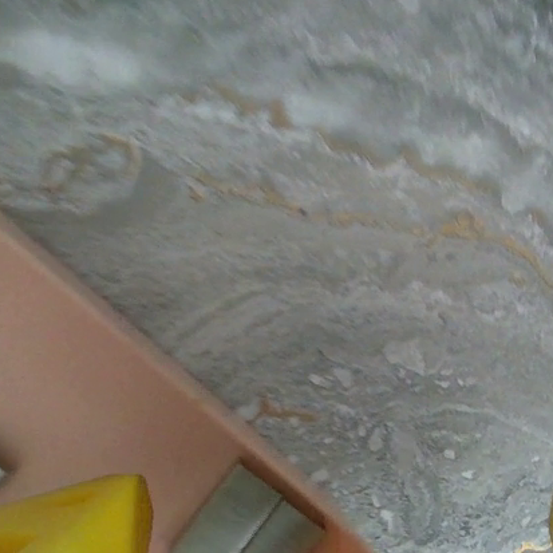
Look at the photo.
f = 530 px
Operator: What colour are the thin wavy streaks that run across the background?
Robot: They are a tan or golden-brown colour.
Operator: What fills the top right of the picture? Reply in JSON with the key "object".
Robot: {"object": "marble-patterned surface"}
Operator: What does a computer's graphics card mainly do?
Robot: It processes and produces the images shown on the screen.
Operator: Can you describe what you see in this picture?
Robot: A smooth pinkish-tan object with a silvery metallic piece on it lies against a grey marbled surface, with a bright yellow part poking in at the lower left.
Operator: Move the end effector until it points at the point at (42, 387) — how far in each direction, sideways and vertical? Give it in centimetres. Format: JSON Positive means right and down.
Robot: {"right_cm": -6.8, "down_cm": -0.6}
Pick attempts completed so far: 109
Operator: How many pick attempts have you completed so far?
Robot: 109 pick attempts
Operator: Before approaching the point at (243, 541), how far must I move horizontally and vertically to be lined up? Give it in centimetres. Format: JSON Count right and down as positive.
Robot: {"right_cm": -2.4, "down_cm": 2.8}
